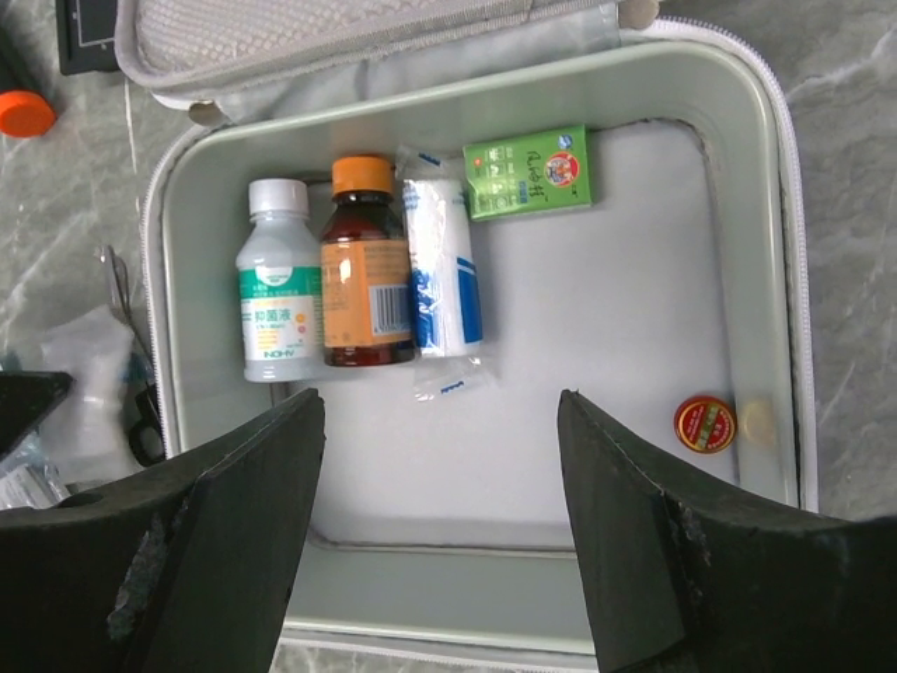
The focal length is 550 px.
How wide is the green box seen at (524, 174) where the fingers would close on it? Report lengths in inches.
1.4 inches
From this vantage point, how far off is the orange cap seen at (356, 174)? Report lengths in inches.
10.2 inches
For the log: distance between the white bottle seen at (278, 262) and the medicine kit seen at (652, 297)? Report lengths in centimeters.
17.8 centimeters
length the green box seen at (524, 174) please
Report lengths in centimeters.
5.5 centimeters
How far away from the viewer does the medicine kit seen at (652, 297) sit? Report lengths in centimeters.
25.7 centimeters
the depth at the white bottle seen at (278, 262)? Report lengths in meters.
0.264 meters
